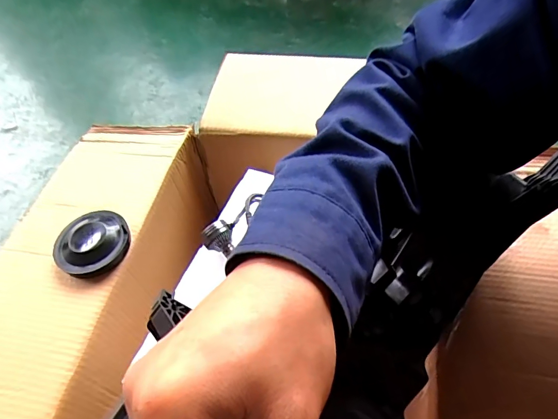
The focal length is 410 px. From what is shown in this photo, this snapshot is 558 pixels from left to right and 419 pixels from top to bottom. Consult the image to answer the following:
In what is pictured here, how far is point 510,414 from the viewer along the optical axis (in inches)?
12.95

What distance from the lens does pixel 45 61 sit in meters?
1.251

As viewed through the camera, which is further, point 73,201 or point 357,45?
point 357,45

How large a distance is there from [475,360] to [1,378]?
1.429ft

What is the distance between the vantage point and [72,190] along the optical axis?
0.621 meters

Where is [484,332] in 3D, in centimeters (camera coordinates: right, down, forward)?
(18.6, 11.2, 36.2)

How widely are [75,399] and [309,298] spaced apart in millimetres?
337

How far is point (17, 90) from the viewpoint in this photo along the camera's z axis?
1168mm

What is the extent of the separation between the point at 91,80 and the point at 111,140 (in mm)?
701

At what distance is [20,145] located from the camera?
104.7 centimetres

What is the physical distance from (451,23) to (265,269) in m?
0.221

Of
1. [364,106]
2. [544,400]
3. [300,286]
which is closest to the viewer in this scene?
[300,286]

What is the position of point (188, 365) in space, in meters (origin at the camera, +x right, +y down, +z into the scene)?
(-0.032, 0.055, 0.145)

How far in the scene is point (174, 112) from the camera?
41.66 inches

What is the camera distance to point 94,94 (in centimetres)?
114.1

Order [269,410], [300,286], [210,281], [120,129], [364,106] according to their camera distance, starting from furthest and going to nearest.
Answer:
[120,129], [210,281], [364,106], [300,286], [269,410]

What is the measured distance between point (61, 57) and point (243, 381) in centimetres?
138.5

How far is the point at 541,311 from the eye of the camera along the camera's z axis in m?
0.365

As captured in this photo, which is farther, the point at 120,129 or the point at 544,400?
the point at 120,129

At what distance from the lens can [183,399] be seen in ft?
0.453

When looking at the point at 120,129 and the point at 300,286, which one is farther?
the point at 120,129

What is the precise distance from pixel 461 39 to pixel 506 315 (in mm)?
252

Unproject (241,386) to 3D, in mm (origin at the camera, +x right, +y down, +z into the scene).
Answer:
(-13, 62, 143)
